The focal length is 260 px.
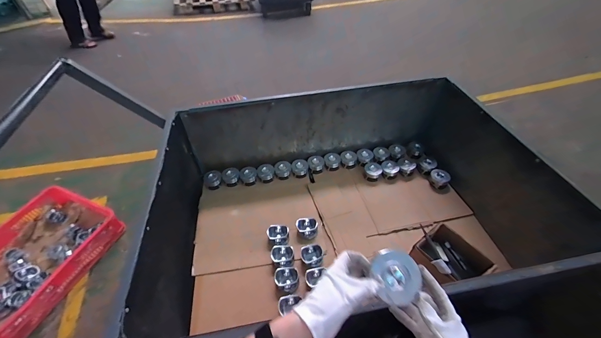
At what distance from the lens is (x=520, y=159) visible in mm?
763

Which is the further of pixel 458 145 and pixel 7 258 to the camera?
pixel 7 258

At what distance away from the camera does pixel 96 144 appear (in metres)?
1.786

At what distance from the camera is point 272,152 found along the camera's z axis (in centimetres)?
114.6

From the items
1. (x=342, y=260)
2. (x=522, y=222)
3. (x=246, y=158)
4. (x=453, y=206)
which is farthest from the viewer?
(x=246, y=158)

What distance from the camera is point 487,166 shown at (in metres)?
0.891

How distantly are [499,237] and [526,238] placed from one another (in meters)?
0.087

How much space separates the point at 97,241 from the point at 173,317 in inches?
33.64

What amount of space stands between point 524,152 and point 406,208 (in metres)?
0.398

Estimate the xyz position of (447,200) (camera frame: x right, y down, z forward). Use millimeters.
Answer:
(559, 121, 1006)

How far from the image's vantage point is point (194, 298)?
82.0 cm

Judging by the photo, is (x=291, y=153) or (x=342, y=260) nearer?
(x=342, y=260)

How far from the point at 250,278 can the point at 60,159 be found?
1.711 meters

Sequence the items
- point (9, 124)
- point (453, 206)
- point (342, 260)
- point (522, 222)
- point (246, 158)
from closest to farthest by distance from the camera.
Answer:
point (342, 260) < point (9, 124) < point (522, 222) < point (453, 206) < point (246, 158)

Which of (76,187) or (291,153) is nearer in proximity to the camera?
(291,153)

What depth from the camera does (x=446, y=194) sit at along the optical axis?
102.2 cm

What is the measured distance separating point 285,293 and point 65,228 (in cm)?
123.4

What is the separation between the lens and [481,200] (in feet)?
3.073

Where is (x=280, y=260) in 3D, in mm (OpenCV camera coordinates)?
(-65, 299, 867)

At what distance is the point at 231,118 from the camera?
1.005 m

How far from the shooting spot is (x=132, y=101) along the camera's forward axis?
2.860 feet

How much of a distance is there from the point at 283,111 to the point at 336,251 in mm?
554

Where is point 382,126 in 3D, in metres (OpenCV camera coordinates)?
(0.353, -0.186, 1.146)
